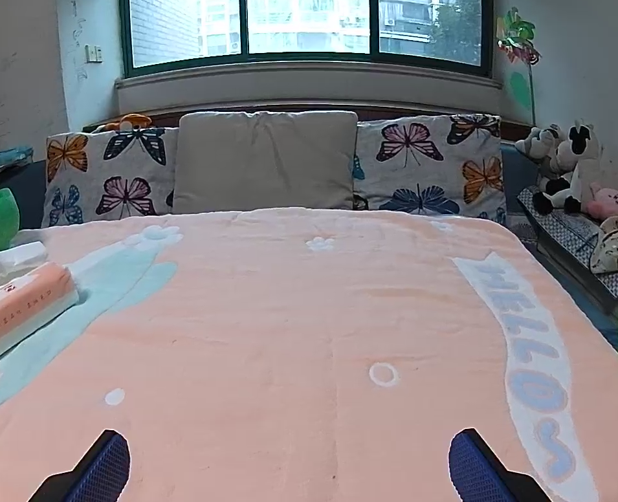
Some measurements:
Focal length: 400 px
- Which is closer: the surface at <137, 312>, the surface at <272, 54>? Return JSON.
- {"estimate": "surface at <137, 312>"}
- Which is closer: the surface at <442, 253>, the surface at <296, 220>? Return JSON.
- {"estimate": "surface at <442, 253>"}
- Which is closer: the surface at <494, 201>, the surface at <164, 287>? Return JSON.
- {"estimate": "surface at <164, 287>"}
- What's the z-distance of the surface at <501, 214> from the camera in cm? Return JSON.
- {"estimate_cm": 131.7}
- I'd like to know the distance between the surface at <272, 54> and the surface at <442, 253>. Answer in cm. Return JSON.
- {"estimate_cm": 183.4}
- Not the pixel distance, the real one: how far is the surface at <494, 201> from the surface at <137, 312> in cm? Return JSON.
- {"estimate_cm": 125.4}
